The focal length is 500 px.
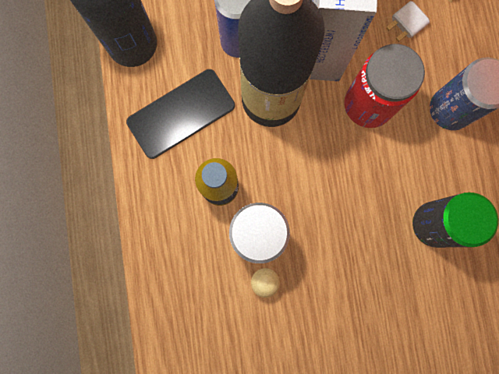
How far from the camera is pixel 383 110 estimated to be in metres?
0.63

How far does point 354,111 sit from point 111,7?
34.2cm

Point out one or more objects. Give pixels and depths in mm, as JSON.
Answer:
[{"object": "can", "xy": [467, 96], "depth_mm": 613}, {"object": "bottle", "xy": [217, 181], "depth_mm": 598}]

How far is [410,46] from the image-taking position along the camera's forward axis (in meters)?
0.74

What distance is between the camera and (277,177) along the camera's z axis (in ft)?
2.36

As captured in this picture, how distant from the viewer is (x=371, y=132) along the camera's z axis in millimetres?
728

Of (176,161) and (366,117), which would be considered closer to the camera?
(366,117)

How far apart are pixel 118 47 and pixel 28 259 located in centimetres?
63.0

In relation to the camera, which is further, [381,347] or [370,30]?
[370,30]

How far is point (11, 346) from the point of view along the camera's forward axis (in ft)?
3.16

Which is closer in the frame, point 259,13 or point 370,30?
point 259,13

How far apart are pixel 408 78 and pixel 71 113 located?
105.7 centimetres

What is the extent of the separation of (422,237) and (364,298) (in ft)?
0.38

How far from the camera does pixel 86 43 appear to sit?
1417mm

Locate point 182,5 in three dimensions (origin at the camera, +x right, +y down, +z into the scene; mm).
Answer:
(-101, -275, 752)

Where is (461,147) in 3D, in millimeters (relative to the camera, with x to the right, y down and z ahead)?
(309, -58, 725)

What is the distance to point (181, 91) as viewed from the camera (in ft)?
2.38

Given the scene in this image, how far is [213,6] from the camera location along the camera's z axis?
75.2 centimetres
